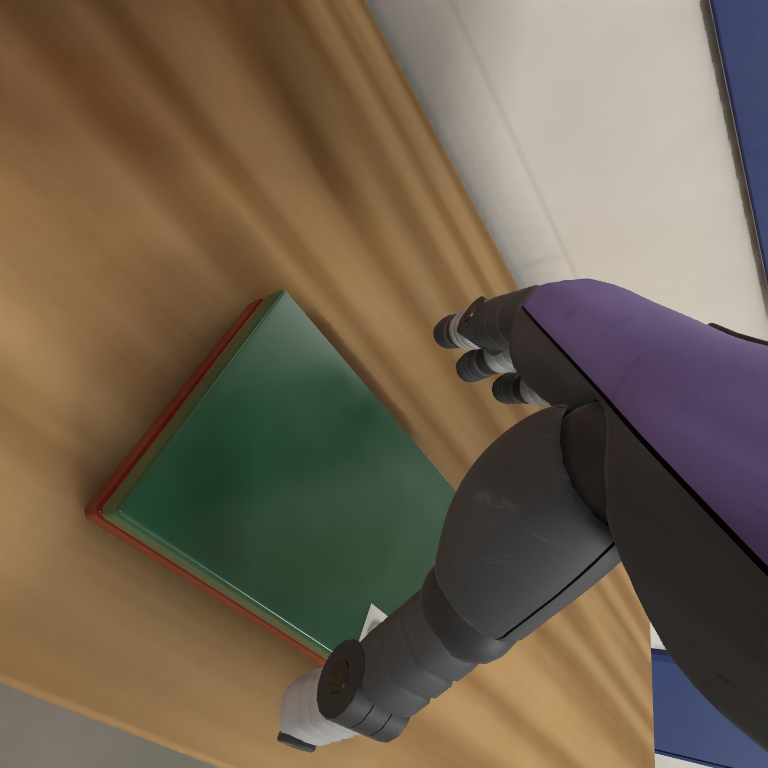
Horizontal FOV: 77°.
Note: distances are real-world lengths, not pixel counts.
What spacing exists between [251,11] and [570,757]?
0.512 metres

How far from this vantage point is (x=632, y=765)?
1.458ft

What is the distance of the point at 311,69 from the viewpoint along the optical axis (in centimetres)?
26.6

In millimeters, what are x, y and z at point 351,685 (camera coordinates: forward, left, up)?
(106, 7, -67)

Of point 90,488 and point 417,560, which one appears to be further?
point 417,560

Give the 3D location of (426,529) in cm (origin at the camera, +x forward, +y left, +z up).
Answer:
(22.6, -2.0, -6.9)

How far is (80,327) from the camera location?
0.484 feet

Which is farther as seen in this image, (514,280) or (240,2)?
(514,280)

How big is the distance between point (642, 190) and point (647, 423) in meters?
0.390

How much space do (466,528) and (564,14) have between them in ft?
1.215

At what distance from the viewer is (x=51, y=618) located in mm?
128

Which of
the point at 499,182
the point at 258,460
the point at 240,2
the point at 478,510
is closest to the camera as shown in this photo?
the point at 478,510

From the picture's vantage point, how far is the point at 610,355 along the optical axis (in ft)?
0.272

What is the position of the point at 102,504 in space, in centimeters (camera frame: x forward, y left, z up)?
(13.3, 7.8, -3.4)

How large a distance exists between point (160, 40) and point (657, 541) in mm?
239

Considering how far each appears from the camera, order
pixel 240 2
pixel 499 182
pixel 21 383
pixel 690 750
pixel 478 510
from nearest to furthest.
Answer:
pixel 478 510
pixel 21 383
pixel 240 2
pixel 499 182
pixel 690 750

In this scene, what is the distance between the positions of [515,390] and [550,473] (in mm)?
128

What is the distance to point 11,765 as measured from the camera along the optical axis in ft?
2.208

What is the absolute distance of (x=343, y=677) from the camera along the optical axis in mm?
109

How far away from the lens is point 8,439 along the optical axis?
12.8 centimetres

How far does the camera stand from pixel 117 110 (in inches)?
6.73

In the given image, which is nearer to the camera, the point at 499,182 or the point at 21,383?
the point at 21,383

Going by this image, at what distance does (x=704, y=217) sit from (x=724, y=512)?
418 millimetres
